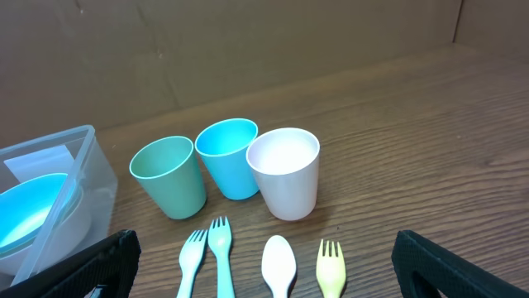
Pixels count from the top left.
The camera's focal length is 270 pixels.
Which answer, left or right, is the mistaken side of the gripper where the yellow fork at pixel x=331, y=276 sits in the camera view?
Left.
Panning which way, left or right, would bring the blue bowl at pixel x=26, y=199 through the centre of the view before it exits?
Left.
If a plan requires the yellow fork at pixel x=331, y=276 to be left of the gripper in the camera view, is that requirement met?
No.
